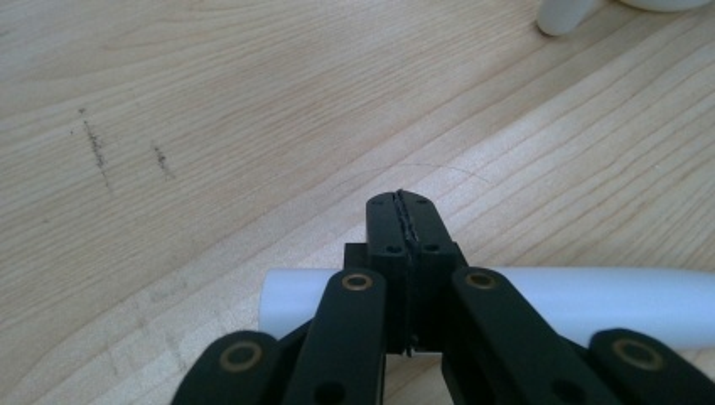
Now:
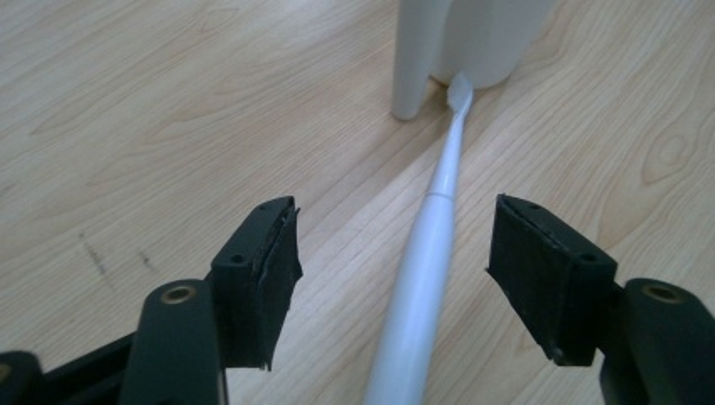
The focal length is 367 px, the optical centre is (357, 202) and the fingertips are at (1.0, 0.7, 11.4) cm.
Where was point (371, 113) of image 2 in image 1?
[505, 21]
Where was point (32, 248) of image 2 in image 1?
[16, 116]
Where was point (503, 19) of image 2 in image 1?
out of view
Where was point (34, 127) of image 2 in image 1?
out of view
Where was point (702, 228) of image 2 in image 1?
out of view
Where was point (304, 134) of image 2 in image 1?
[406, 32]
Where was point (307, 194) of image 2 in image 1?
[402, 111]
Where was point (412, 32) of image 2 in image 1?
out of view
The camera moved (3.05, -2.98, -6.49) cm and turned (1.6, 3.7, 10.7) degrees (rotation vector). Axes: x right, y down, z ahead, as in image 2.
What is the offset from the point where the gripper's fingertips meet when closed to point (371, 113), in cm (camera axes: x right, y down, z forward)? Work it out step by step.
In image 1: (505, 21)
Lens distortion: small
Corrected for the turn = (505, 21) rotated by (-1.6, -3.7, -10.7) degrees = (443, 16)
Disparity in y = 16 - 113 = -97 px
Pixels from centre = 16 - 202 = -186 px
Depth = (focal length · move down - pixels from centre · move ahead) / disparity = (367 · (-2.98) - (-186) · (-6.49)) / (-97) = (-1093.66 - 1207.14) / (-97) = -2300.8 / (-97) = 23.7 cm
Right of the camera = (x - centre x) · depth / focal length = (371 - 357) · 23.7 / 367 = 0.9 cm
Down from the camera = (y - centre y) · depth / focal length = (113 - 202) · 23.7 / 367 = -5.7 cm
From the fingertips = (right, down, depth) - fingertips = (0.9, -5.7, 23.7) - (1.0, 0.7, 11.4) = (-0.1, -6.4, 12.3) cm
Between the fingers? no
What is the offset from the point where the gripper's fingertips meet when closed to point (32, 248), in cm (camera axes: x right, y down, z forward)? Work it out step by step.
In image 1: (16, 116)
Lens distortion: small
Corrected for the turn = (16, 116) rotated by (-1.6, -3.7, -10.7) degrees = (-40, 192)
Disparity in x = -40 - 32 = -72 px
Pixels from centre = -40 - 357 = -397 px
Depth = (focal length · move right - pixels from centre · move ahead) / disparity = (367 · 3.05 - (-397) · (-6.49)) / (-72) = (1119.35 - 2576.53) / (-72) = -1457.18 / (-72) = 20.2 cm
Right of the camera ≈ -18.1 cm
Down from the camera ≈ 2.6 cm
From the fingertips = (right, down, depth) - fingertips = (-18.1, 2.6, 20.2) - (1.0, 0.7, 11.4) = (-19.1, 1.9, 8.8) cm
Between the fingers? no
